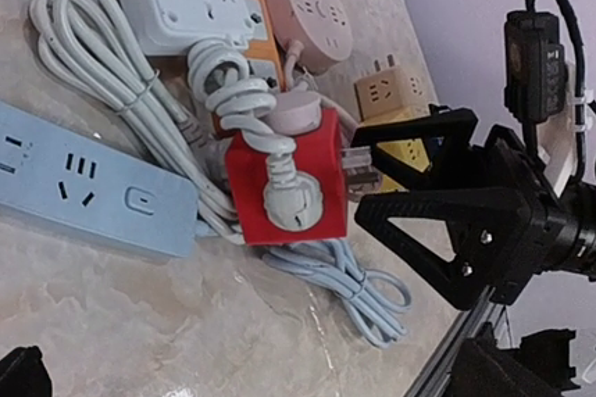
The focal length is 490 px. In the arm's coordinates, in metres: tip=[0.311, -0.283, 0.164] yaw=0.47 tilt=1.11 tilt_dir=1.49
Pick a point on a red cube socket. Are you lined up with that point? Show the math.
Red cube socket: pixel (317, 156)
Spot straight below the gripper: (4, 342)
Offset right in the image: about 0.118 m
Offset up in the image: about 0.098 m
Image right, in the arm's axes = (cos(yaw), sin(yaw)) = (cos(0.47), sin(0.47)) = (0.892, 0.453)
Image up, in the arm's axes = (-sin(yaw), cos(yaw)) = (-0.453, 0.892)
Move = offset right * image right + offset up * image up = 0.118 * (0.892, 0.453) + 0.098 * (-0.453, 0.892) = (0.061, 0.141) m
Target = tip + move = (0.311, -0.283) + (0.061, 0.141) = (0.372, -0.142) m
Distance to move = sqrt(0.061^2 + 0.141^2) = 0.154 m
Lined up (within 0.02 m)? 0.154 >= 0.02, so no
